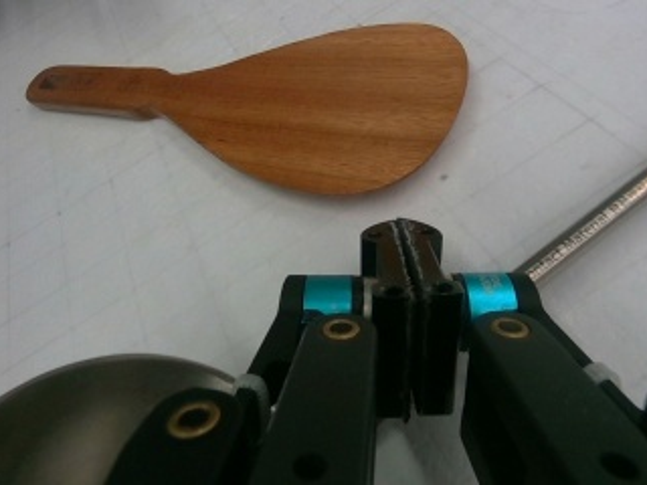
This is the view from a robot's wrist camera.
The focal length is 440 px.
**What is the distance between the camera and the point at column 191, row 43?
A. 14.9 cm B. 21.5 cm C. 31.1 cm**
B

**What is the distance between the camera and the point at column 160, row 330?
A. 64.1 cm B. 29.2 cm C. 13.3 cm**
C

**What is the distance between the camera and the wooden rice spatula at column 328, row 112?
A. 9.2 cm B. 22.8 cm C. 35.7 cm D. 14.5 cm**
D

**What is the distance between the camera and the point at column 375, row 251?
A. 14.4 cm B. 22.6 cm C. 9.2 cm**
C

